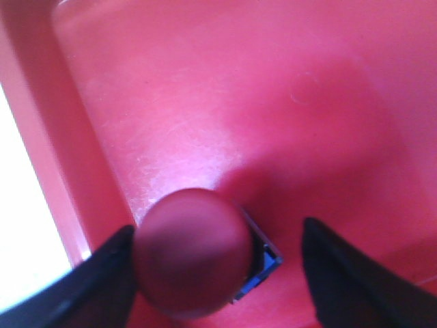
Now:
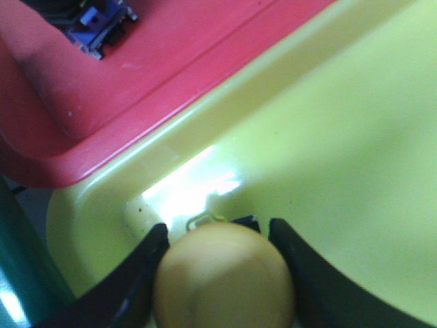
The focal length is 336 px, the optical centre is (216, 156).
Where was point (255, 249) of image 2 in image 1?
moved
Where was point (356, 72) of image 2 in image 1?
out of view
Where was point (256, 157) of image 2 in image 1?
out of view
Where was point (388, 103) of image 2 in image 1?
out of view
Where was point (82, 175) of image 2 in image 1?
out of view
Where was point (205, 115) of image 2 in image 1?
out of view
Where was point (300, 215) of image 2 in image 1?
out of view
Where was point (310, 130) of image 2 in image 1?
out of view
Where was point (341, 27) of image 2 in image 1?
out of view
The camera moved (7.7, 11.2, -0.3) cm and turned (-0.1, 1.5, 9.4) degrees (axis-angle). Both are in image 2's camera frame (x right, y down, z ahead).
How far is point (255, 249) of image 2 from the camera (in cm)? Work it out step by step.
In image 1: it moved, so can't triangulate
Depth ≈ 8.6 cm
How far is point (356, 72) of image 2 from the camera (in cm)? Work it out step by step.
In image 1: out of view, so can't triangulate
Depth ≈ 16.6 cm
